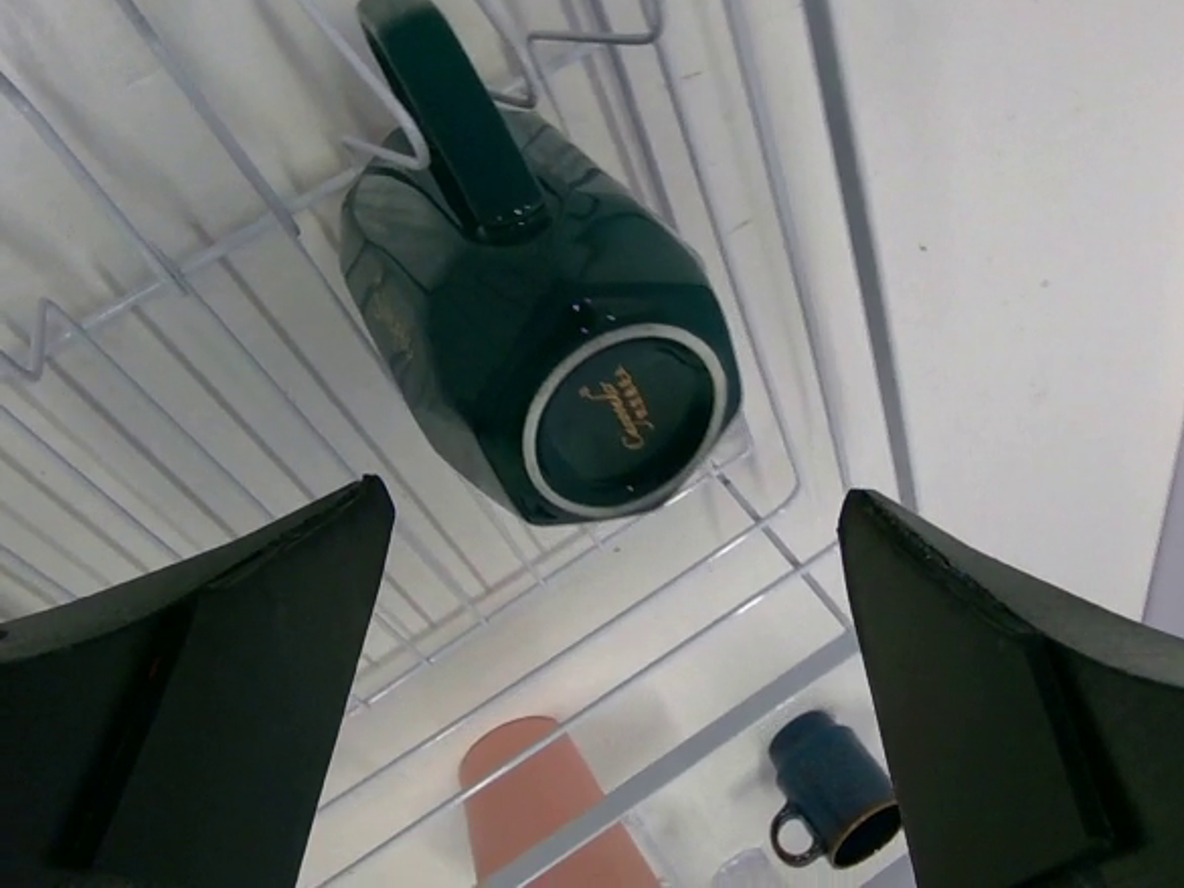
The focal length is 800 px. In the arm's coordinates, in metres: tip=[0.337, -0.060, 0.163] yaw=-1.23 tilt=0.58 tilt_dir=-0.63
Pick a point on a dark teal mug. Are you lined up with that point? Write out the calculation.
Dark teal mug: pixel (551, 332)
Going straight down, the gripper lands at: (571, 447)
Error right in the image ≈ -0.002 m
Error up in the image ≈ 0.025 m
Image right, in the arm's axes = (cos(yaw), sin(yaw)) = (cos(-1.23), sin(-1.23)) = (0.334, -0.942)
Image up, in the arm's axes = (-sin(yaw), cos(yaw)) = (0.942, 0.334)
Move = error right · image right + error up · image up = -0.002 · (0.334, -0.942) + 0.025 · (0.942, 0.334) = (0.023, 0.010) m
Goal = tip + move = (0.337, -0.060) + (0.023, 0.010) = (0.360, -0.050) m
Distance to move = √(0.023² + 0.010²) = 0.025 m
Lined up (within 0.02 m)? 0.025 ≥ 0.02, so no
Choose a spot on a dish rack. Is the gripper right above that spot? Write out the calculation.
Dish rack: pixel (183, 411)
Going straight down, the gripper lands at: (571, 447)
Error right in the image ≈ -0.082 m
Error up in the image ≈ -0.046 m (as if seen from straight overhead; perspective puts the point's pixel above the landing spot)
Image right, in the arm's axes = (cos(yaw), sin(yaw)) = (cos(-1.23), sin(-1.23)) = (0.334, -0.942)
Image up, in the arm's axes = (-sin(yaw), cos(yaw)) = (0.942, 0.334)
Move = error right · image right + error up · image up = -0.082 · (0.334, -0.942) + (-0.046) · (0.942, 0.334) = (-0.071, 0.062) m
Goal = tip + move = (0.337, -0.060) + (-0.071, 0.062) = (0.266, 0.002) m
Distance to move = √((-0.071)² + 0.062²) = 0.094 m
Lined up (within 0.02 m)? 0.094 ≥ 0.02, so no
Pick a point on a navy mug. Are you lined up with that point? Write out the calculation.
Navy mug: pixel (838, 791)
Going straight down, the gripper lands at: (571, 447)
Error right in the image ≈ 0.194 m
Error up in the image ≈ -0.373 m
Image right, in the arm's axes = (cos(yaw), sin(yaw)) = (cos(-1.23), sin(-1.23)) = (0.334, -0.942)
Image up, in the arm's axes = (-sin(yaw), cos(yaw)) = (0.942, 0.334)
Move = error right · image right + error up · image up = 0.194 · (0.334, -0.942) + (-0.373) · (0.942, 0.334) = (-0.287, -0.307) m
Goal = tip + move = (0.337, -0.060) + (-0.287, -0.307) = (0.050, -0.367) m
Distance to move = √((-0.287)² + (-0.307)²) = 0.420 m
Lined up (within 0.02 m)? 0.420 ≥ 0.02, so no
